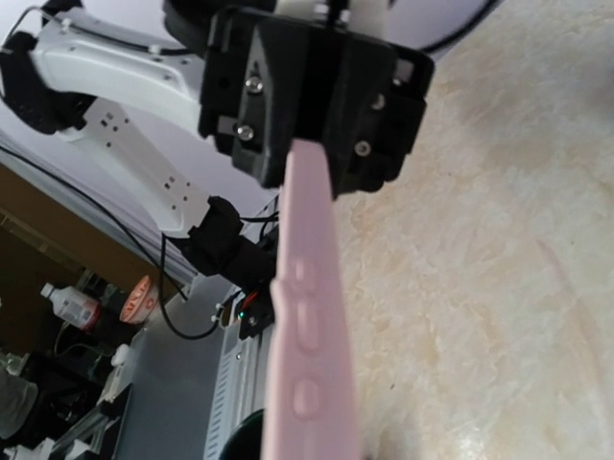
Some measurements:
<question>Let me know the depth of point [489, 345]. Round it. Write numbers in words.</question>
<answer>Thirteen inches.</answer>
<question>Can you tell me whether point [271, 158] or point [377, 383] is closer to the camera?</question>
<answer>Point [271, 158].</answer>
<question>What is the depth value of point [188, 225]? Round it. Write numbers in words.</question>
<answer>Twenty-three inches.</answer>
